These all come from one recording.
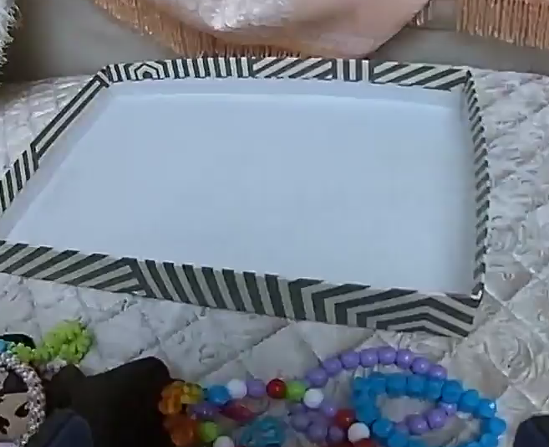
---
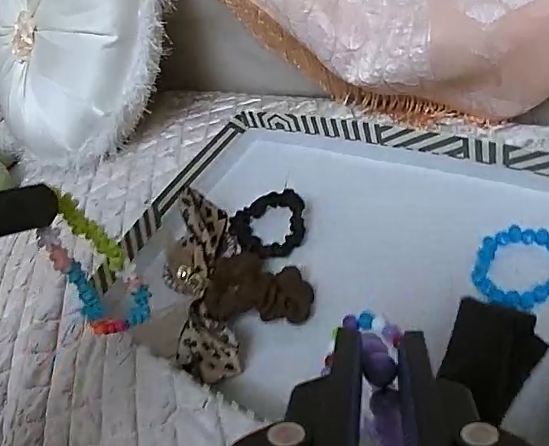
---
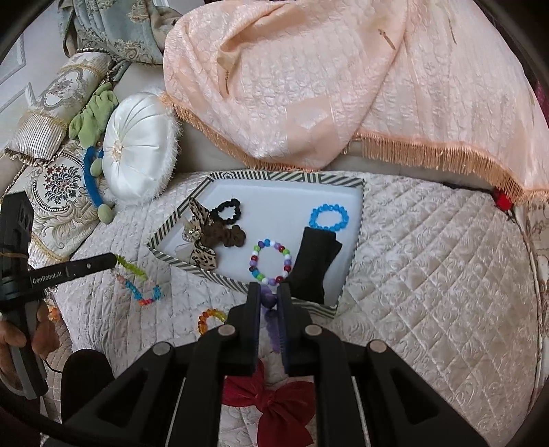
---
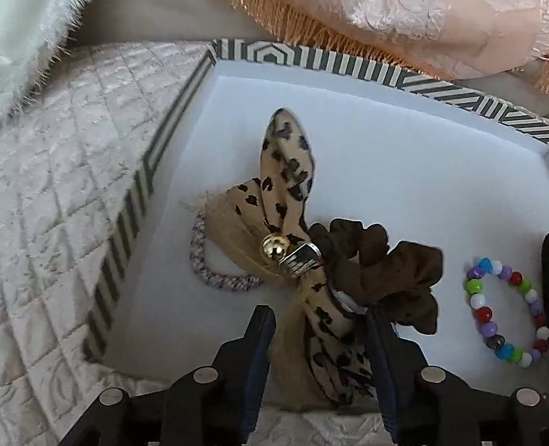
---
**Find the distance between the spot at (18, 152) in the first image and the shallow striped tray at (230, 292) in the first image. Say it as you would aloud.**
three hundred thirteen millimetres

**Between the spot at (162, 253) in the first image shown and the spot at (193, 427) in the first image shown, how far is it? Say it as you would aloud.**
one hundred thirty-four millimetres

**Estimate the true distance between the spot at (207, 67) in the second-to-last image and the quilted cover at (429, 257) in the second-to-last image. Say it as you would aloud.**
five hundred forty-four millimetres

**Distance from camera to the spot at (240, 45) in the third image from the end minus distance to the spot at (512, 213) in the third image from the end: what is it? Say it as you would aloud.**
two hundred sixty-eight millimetres

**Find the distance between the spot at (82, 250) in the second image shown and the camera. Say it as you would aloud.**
four hundred fifty-one millimetres

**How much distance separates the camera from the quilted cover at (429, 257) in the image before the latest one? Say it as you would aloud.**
two hundred nineteen millimetres

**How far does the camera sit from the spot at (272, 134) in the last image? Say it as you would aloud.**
one hundred forty-one millimetres

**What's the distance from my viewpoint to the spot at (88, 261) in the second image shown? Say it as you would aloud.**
four hundred thirty-four millimetres

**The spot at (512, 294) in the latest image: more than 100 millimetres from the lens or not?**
yes

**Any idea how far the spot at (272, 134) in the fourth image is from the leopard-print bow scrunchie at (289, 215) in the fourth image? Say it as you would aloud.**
thirty-seven millimetres

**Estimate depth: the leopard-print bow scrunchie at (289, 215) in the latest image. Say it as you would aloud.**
one hundred forty-one millimetres

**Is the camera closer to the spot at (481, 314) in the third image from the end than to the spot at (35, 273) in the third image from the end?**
yes

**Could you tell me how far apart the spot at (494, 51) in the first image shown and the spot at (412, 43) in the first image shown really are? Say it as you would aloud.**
seventy-eight millimetres

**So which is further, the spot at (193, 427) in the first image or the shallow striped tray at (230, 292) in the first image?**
the shallow striped tray at (230, 292) in the first image

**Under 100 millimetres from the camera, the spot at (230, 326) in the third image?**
yes

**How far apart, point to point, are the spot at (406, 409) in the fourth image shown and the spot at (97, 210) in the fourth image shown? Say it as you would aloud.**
one hundred ninety-eight millimetres

